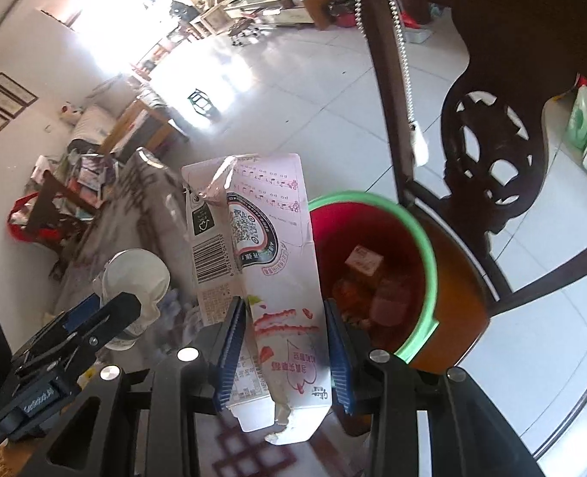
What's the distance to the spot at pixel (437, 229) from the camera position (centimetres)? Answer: The spot at pixel (437, 229) lies at roughly 52.9 centimetres from the camera.
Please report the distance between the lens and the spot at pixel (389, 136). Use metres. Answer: The z-distance from the camera to the spot at pixel (389, 136) is 0.424 metres.
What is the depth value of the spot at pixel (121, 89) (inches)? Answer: Relative to the camera, the spot at pixel (121, 89) sits at a depth of 99.1 inches.
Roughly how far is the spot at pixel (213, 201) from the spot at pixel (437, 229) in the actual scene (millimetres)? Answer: Going straight from the spot at pixel (213, 201) to the spot at pixel (437, 229) covers 535 millimetres.
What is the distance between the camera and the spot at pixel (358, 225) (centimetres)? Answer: The spot at pixel (358, 225) lies at roughly 39.8 centimetres from the camera.
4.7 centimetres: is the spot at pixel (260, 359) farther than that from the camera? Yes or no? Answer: yes
